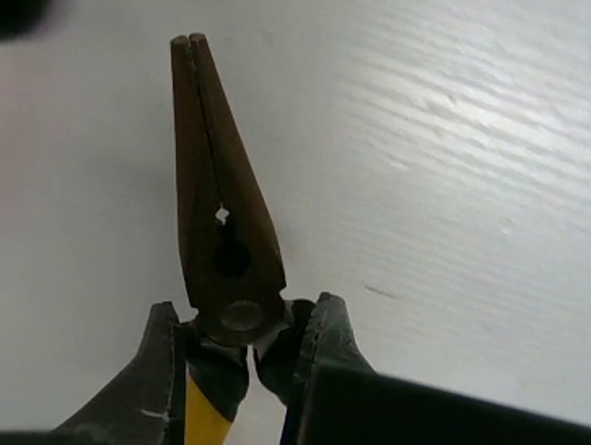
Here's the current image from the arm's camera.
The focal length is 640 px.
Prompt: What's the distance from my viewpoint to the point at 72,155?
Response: Seen from the camera, the point at 72,155 lies at a depth of 0.188 m.

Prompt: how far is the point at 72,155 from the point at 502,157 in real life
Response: The Euclidean distance from the point at 502,157 to the point at 72,155 measures 0.124 m.

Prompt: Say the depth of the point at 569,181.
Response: Relative to the camera, the point at 569,181 sits at a depth of 0.187 m.

